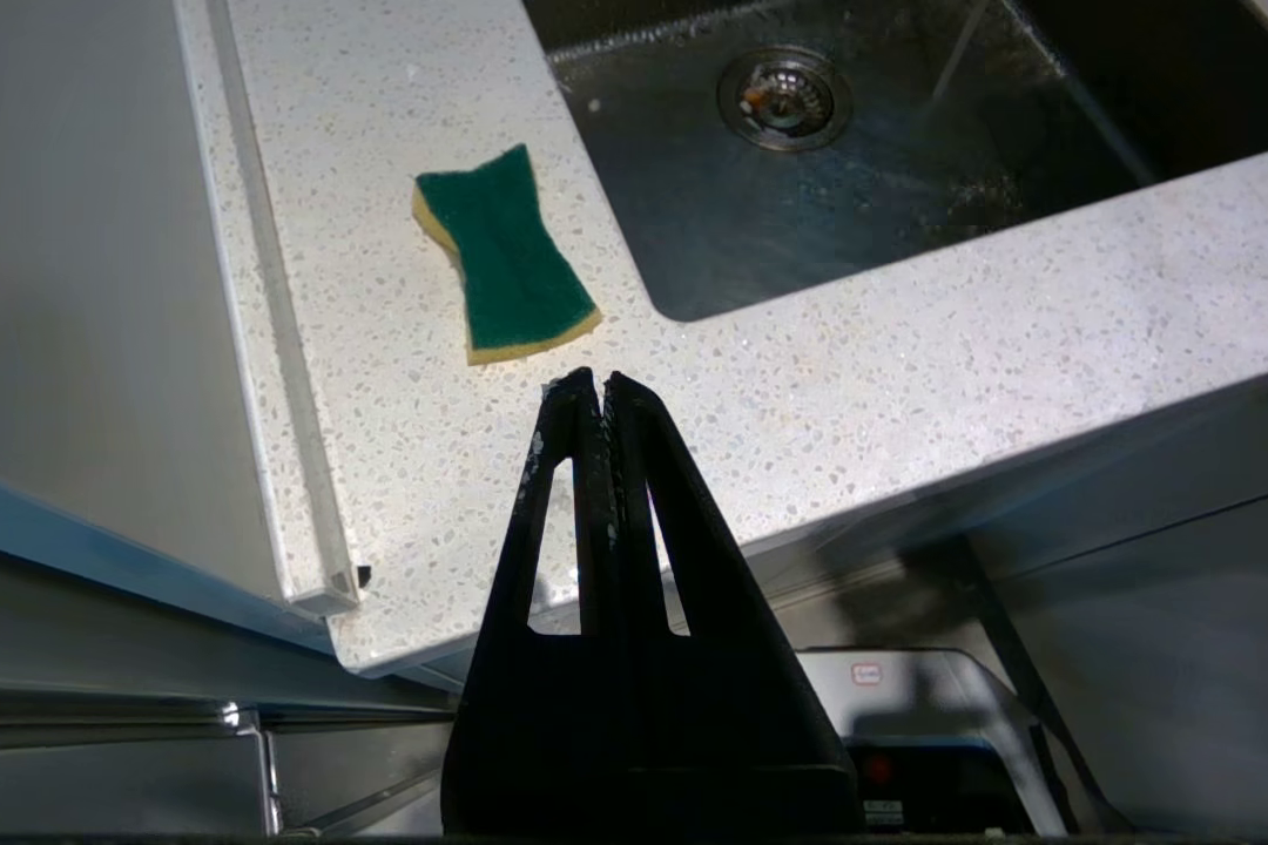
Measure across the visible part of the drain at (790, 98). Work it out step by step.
True span ≈ 10.7 cm
Endpoints: (717, 98), (850, 98)
Apparent span = 850 - 717 = 133 px
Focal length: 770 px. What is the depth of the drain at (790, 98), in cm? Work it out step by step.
Depth = focal length * true span / apparent span = 770 * 10.7 / 133 = 61.9 cm
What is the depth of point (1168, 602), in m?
0.689
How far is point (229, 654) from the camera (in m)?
0.259
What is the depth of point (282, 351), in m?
0.292
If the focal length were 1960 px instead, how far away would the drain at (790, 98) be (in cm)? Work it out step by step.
Depth = focal length * true span / apparent span = 1960 * 10.7 / 133 = 157.7 cm
